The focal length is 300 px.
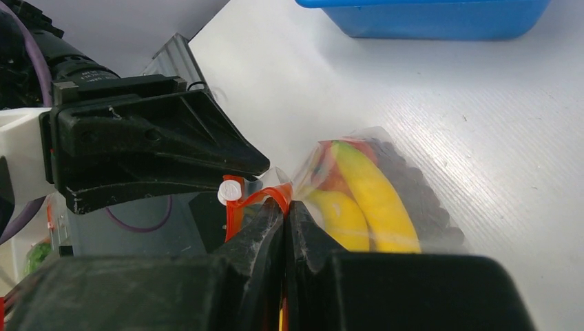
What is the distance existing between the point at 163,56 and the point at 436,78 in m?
0.607

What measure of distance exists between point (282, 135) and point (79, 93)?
0.351 meters

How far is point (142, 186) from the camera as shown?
19.5 cm

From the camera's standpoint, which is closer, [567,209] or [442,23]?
[567,209]

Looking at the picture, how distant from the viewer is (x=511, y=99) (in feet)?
1.161

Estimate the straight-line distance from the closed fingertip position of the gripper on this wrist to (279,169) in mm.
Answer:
330

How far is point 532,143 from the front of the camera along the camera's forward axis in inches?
13.17

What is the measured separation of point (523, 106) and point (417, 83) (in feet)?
0.413

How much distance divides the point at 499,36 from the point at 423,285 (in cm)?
44.0

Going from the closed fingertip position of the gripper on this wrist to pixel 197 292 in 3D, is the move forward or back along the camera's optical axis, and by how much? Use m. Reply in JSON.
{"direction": "back", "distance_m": 0.113}

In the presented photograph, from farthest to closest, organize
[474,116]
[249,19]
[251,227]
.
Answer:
[249,19] > [474,116] > [251,227]

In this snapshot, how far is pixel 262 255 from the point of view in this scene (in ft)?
0.258

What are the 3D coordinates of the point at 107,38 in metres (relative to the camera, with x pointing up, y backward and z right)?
(0.279, -0.652, -0.403)

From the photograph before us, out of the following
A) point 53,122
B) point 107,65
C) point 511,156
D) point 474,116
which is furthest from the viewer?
point 107,65

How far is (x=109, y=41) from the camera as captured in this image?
0.656 meters

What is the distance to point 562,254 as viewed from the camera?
0.303 metres

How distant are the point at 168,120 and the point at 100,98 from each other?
4.1cm

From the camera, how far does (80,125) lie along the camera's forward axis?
151mm

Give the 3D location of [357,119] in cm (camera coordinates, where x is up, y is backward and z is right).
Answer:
(6.6, -44.1, 10.1)

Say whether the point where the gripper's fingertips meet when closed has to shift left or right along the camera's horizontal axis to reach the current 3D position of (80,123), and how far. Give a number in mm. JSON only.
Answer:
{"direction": "left", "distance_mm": 105}

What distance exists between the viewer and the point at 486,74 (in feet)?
1.222

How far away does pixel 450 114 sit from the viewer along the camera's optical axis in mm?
383

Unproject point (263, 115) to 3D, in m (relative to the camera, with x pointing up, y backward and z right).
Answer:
(0.086, -0.529, -0.046)

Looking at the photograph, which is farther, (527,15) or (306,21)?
(306,21)

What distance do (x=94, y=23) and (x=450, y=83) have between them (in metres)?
0.687

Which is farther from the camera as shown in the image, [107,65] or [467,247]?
[107,65]

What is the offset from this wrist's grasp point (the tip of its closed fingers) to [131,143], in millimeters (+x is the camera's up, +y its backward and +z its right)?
(30, -22, -89)
